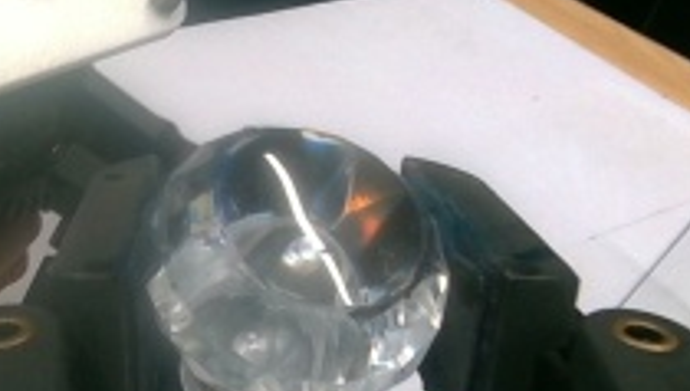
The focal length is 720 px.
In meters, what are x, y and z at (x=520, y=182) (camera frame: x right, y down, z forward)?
(0.091, -0.007, 0.403)

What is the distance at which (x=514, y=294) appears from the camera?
0.078 metres

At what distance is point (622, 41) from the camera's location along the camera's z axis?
59.5cm

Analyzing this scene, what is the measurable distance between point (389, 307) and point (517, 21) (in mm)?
515

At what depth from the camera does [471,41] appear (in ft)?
1.728

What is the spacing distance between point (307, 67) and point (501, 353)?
15.87 inches

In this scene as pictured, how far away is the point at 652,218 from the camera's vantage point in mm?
396

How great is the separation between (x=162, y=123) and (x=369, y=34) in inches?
13.91

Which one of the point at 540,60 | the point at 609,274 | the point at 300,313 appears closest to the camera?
the point at 300,313

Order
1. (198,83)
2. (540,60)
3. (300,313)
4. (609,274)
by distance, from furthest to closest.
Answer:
(540,60) > (198,83) > (609,274) > (300,313)

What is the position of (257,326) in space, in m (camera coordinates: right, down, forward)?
(-0.010, 0.014, 0.077)

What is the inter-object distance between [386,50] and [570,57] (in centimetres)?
12.8

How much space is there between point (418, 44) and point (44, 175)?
1.250ft

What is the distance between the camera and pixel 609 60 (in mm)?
561

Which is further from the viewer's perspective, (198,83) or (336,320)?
(198,83)

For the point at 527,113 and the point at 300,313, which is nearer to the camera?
the point at 300,313

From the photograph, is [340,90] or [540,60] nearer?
[340,90]

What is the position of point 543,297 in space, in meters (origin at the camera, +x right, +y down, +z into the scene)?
(0.020, 0.011, 0.078)

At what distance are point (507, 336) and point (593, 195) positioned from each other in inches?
13.53

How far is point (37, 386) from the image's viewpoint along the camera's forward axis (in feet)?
0.189

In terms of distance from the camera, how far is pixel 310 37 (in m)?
0.500

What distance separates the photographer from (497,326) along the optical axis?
0.257 ft

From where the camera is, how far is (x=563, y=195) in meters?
0.400
